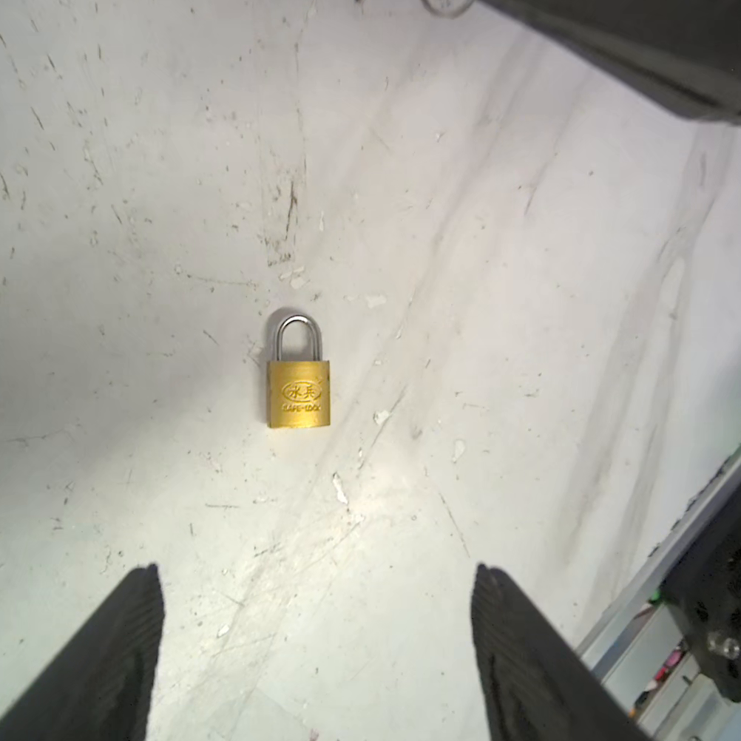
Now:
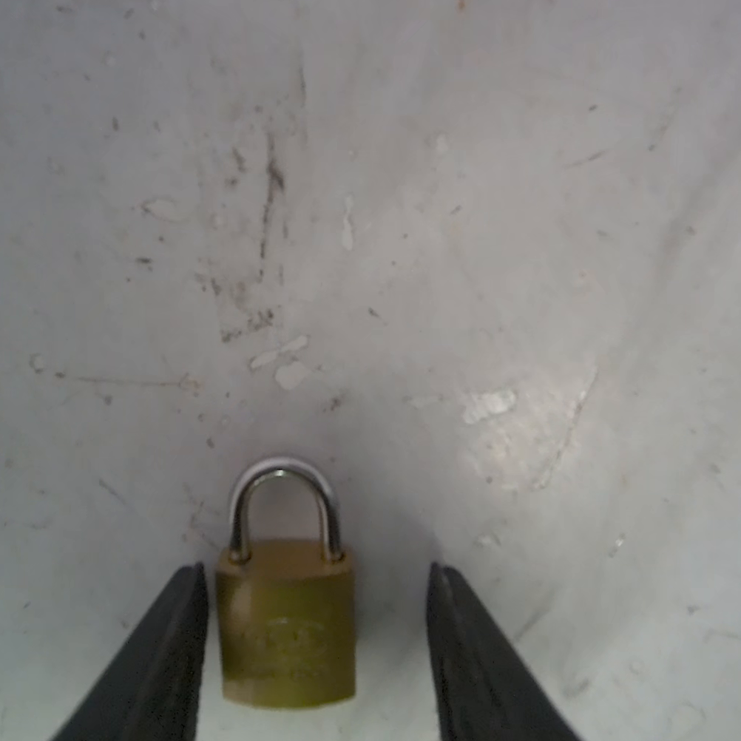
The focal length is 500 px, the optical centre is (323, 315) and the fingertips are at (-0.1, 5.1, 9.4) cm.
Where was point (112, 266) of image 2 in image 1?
[220, 227]
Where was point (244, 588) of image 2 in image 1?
[283, 369]
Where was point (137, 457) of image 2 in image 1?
[223, 319]
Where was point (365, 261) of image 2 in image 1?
[328, 237]
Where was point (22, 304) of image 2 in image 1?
[174, 240]
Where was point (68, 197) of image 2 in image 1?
[202, 195]
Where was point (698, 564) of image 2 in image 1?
[457, 372]
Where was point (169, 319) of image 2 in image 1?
[245, 253]
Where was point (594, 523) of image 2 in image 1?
[418, 354]
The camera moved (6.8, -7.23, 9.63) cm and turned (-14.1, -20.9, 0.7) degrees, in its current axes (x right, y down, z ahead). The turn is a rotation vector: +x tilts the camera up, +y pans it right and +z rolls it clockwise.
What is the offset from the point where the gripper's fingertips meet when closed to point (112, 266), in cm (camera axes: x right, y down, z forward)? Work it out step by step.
In image 1: (220, 227)
Lens distortion: small
Corrected for the turn = (220, 227) rotated by (14.1, 20.9, -0.7) degrees = (403, 92)
Parallax in x = 403 - 112 = 291 px
Pixels from centre = 403 - 323 = 80 px
Depth = (focal length * move right - pixels from centre * move ahead) / parallax = (500 * 6.8 - 80 * 9.63) / 291 = (3400 - 770.4) / 291 = 2629.6 / 291 = 9.0 cm
Right of the camera = (x - centre x) * depth / focal length = (112 - 323) * 9.0 / 500 = -3.8 cm
Down from the camera = (y - centre y) * depth / focal length = (266 - 315) * 9.0 / 500 = -0.9 cm
Offset = (right, down, depth) - fingertips = (-3.8, -0.9, 9.0) - (-0.1, 5.1, 9.4) = (-3.7, -6.0, -0.4) cm
Between the fingers? no
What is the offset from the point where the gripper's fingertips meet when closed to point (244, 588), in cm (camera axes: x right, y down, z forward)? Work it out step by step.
In image 1: (283, 369)
Lens distortion: small
Corrected for the turn = (283, 369) rotated by (14.1, 20.9, -0.7) degrees = (471, 243)
Parallax in y = 243 - 588 = -345 px
Pixels from centre = 243 - 315 = -72 px
Depth = (focal length * move down - pixels from centre * move ahead) / parallax = (500 * (-7.23) - (-72) * 9.63) / (-345) = (-3615 - (-693.36)) / (-345) = -2921.64 / (-345) = 8.5 cm
Right of the camera ~ -1.3 cm
Down from the camera ~ 4.4 cm
Offset = (right, down, depth) - fingertips = (-1.3, 4.4, 8.5) - (-0.1, 5.1, 9.4) = (-1.2, -0.7, -0.9) cm
Between the fingers? maybe
